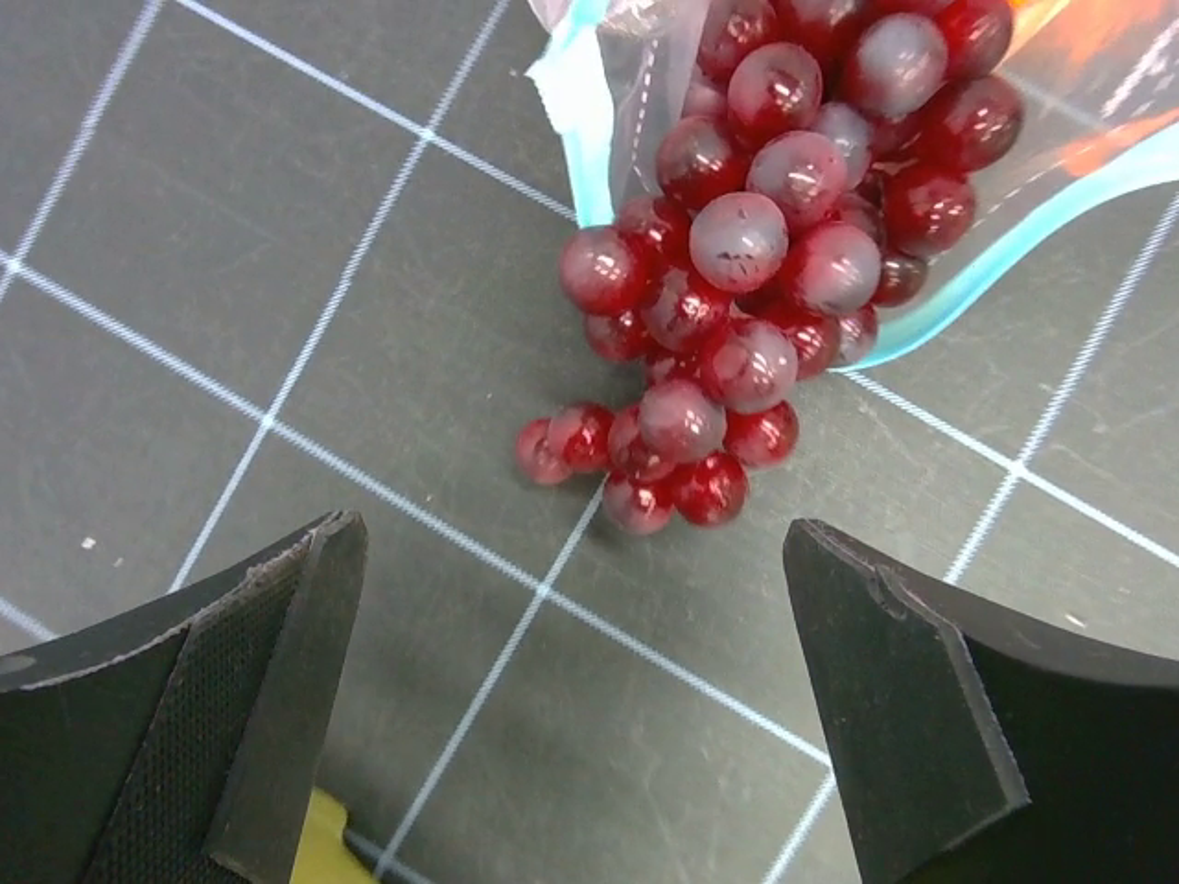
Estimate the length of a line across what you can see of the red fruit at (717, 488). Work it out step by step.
True size ≈ 2.0 cm
Opposite edges: (676, 508), (746, 475)
Size in pixels = √((746 − 676)² + (508 − 475)²) = 77 px
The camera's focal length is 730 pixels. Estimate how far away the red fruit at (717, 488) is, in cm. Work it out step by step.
Distance from the camera = focal length × true size ÷ size in pixels = 730 × 2.0 ÷ 77 = 19.0 cm
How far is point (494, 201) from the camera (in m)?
0.235
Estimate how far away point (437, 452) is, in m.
0.235
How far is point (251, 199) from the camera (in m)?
0.241
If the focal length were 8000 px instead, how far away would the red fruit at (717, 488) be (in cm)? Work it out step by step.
Distance from the camera = focal length × true size ÷ size in pixels = 8000 × 2.0 ÷ 77 = 207.8 cm
